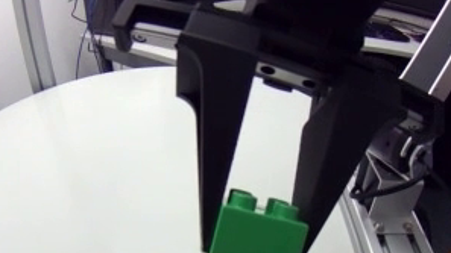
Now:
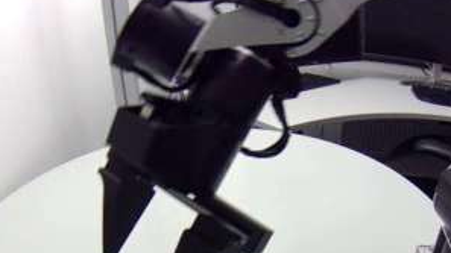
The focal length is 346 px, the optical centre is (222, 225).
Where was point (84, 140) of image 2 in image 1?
out of view
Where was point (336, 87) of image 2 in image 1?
hidden
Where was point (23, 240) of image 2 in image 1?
out of view
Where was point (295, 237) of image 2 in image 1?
hidden
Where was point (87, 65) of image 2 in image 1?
out of view
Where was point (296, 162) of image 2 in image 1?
hidden
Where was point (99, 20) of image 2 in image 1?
out of view
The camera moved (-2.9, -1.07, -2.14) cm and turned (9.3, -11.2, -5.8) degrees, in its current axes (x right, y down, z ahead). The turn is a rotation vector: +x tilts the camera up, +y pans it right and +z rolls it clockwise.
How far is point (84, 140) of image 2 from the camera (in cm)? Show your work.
Match in image 1: out of view, so can't triangulate
Depth ~ 107.9 cm
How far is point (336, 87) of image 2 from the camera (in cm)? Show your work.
Match in image 1: hidden, so can't triangulate
Depth ~ 132.3 cm
